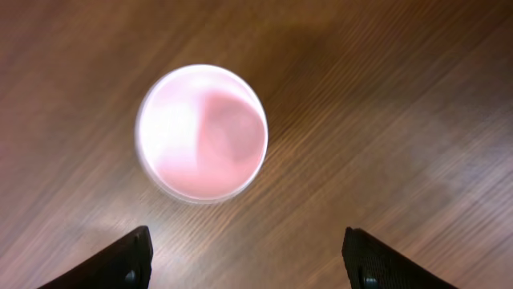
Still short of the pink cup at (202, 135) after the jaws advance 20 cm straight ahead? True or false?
False
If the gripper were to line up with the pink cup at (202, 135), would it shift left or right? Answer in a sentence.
To center on the pink cup at (202, 135), the arm must translate left.
